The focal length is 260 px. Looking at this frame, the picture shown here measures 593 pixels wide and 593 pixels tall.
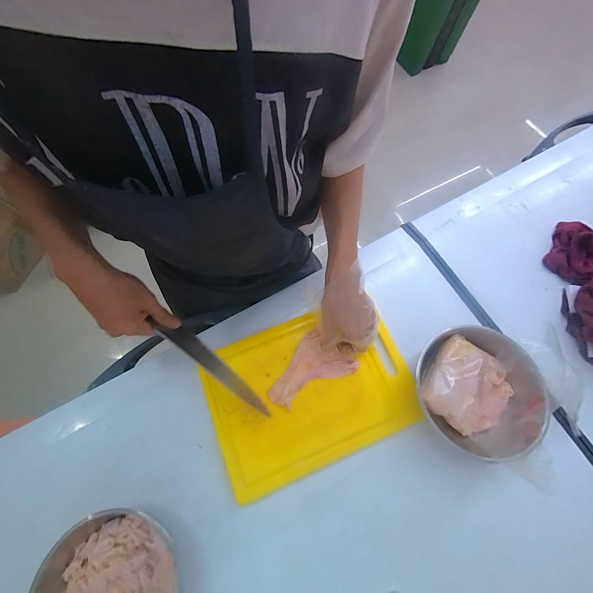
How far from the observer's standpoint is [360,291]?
403 millimetres

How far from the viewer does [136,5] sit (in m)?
0.143

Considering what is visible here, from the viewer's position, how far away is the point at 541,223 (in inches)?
23.12

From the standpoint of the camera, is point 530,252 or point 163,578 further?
point 530,252

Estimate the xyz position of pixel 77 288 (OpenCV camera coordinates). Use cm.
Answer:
(-27.8, -1.0, 33.6)

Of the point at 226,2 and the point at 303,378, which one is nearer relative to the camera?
the point at 226,2

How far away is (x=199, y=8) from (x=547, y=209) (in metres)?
0.770

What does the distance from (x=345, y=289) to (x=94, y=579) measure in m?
0.518

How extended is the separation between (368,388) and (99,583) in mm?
457

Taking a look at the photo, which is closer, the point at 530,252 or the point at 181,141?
the point at 181,141

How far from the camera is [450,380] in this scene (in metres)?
0.432

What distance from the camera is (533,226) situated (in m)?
0.585

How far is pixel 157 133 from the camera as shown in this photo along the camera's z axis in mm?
208

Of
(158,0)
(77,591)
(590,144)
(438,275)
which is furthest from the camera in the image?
(590,144)

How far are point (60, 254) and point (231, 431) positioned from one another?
1.167ft

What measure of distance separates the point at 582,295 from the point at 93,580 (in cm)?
92.0

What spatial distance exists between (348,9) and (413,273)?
0.464 m

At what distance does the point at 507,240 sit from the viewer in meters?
0.584

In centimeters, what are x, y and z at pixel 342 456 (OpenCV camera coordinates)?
(7.6, 26.5, 43.8)

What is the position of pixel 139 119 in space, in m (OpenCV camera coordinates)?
(-0.117, -0.131, 0.197)

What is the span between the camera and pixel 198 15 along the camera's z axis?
5.99 inches

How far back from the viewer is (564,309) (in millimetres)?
522

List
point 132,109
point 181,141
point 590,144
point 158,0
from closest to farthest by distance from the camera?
point 158,0 → point 132,109 → point 181,141 → point 590,144
